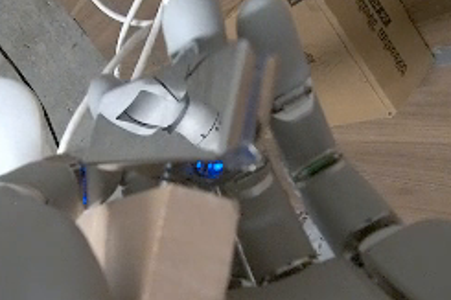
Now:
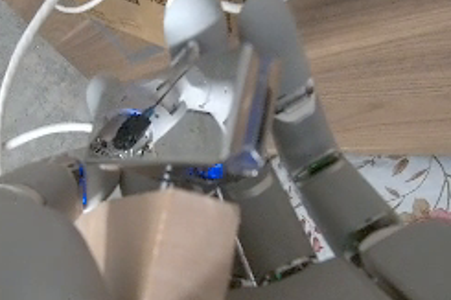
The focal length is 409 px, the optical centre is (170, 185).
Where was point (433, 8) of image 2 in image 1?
out of view
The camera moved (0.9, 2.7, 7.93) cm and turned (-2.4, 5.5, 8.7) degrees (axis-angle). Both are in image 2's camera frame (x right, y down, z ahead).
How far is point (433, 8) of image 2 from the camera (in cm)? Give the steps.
Match in image 1: out of view, so can't triangulate
Estimated depth ≈ 34.3 cm
